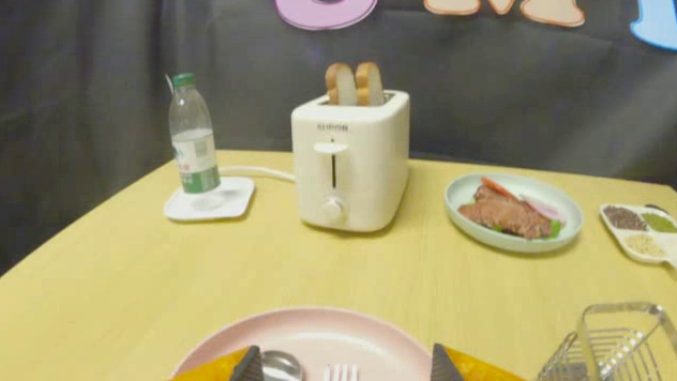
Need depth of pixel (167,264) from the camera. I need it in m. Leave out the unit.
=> 0.396
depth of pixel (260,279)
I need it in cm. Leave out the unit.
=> 36.8
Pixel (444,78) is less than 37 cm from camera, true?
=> no
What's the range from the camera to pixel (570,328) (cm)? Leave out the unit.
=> 26.0
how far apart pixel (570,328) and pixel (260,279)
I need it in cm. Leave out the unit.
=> 33.1
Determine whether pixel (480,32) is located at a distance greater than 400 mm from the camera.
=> yes
